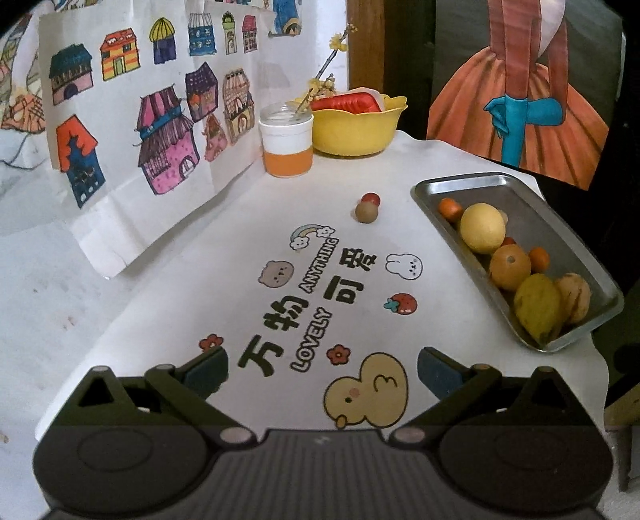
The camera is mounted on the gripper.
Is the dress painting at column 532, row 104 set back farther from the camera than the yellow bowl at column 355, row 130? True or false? true
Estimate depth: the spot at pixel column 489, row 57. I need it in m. around 0.523 meters
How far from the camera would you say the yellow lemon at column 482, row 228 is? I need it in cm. around 28.1 centimeters
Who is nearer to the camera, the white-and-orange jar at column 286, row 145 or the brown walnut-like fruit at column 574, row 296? the brown walnut-like fruit
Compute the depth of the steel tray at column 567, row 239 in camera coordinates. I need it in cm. around 30.1 centimeters
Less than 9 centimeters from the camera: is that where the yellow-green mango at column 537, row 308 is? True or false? false
